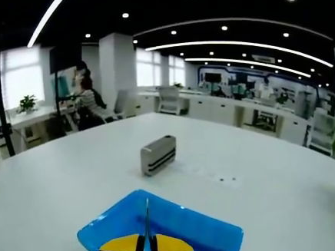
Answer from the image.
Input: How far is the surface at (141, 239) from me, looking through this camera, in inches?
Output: approximately 3.2in
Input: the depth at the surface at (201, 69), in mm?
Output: approximately 5889mm
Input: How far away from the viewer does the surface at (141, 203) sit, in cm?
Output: approximately 21.9cm
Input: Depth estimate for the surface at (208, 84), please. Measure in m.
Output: approximately 5.352m
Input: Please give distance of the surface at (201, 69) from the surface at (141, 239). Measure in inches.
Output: approximately 250.7in
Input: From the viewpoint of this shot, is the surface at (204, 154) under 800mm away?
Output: yes
